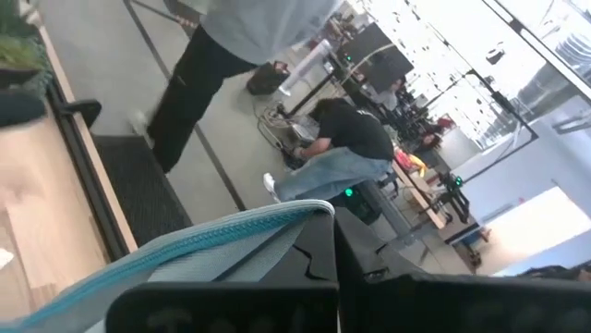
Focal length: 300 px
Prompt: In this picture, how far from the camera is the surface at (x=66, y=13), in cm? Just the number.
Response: 215.3

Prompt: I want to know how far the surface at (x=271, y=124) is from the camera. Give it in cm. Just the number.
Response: 340.8

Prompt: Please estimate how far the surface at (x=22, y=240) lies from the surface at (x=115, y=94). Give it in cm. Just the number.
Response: 191.5

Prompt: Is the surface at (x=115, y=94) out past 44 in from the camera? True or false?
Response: true

